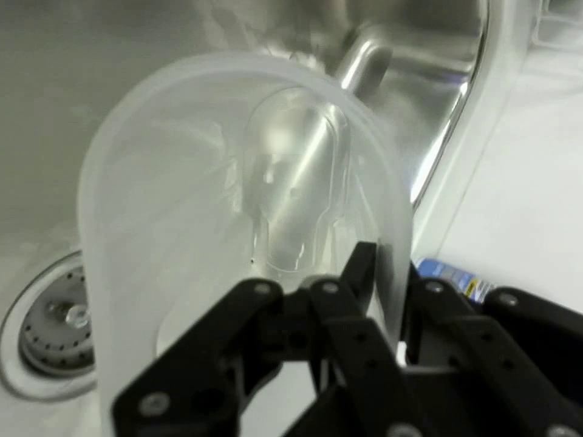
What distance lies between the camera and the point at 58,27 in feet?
0.755

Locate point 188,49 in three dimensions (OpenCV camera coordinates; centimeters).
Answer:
(-6.9, -11.3, 29.7)

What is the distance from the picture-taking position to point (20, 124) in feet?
0.760

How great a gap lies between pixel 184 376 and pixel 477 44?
0.391m

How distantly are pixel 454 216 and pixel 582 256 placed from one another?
11.8cm

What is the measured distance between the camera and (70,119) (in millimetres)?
251

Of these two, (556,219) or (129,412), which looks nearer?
(129,412)

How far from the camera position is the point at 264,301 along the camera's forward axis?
0.116m

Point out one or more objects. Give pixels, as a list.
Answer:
- translucent plastic container [177,158]

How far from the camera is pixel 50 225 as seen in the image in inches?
10.35

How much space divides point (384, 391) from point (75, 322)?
0.898 ft

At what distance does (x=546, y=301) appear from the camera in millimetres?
120

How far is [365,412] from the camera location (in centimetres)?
7.4

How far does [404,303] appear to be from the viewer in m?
0.138

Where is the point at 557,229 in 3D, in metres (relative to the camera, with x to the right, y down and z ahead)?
(0.257, 0.010, 0.431)

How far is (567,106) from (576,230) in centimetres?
13.8

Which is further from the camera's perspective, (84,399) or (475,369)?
(84,399)

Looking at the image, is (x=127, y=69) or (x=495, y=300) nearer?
(x=495, y=300)
